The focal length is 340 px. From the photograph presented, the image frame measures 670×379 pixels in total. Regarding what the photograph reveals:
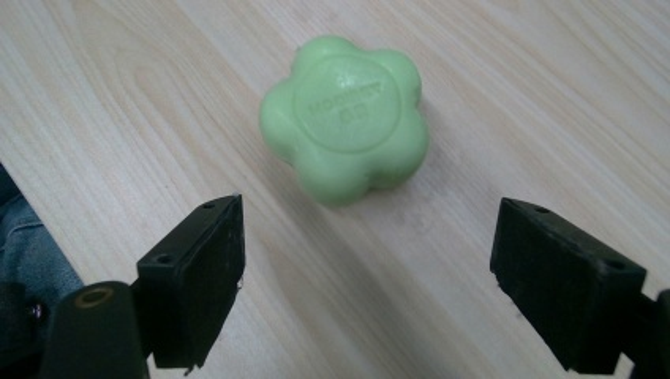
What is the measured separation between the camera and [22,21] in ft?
0.547

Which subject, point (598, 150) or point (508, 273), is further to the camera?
point (598, 150)

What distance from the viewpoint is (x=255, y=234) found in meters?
0.148

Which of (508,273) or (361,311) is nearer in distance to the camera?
(508,273)

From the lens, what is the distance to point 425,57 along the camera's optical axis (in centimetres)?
16.8

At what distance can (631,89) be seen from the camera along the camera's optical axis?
16.7cm

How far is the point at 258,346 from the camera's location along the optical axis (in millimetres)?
139

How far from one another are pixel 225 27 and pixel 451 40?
112 millimetres

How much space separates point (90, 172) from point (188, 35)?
79mm

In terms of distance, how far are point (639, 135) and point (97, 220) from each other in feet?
0.826

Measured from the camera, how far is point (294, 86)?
12.6 cm

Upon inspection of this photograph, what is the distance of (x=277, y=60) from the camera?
166 mm

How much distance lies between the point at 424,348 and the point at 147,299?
115mm

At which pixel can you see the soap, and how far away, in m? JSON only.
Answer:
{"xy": [345, 119], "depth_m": 0.122}

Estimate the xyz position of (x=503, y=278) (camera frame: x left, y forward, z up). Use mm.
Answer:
(-45, 92, -24)

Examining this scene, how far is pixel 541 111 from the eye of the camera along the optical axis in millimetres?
164

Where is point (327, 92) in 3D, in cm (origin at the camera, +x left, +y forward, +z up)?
(0.2, 12.4, 3.5)

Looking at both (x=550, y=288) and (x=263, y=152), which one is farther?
(x=263, y=152)
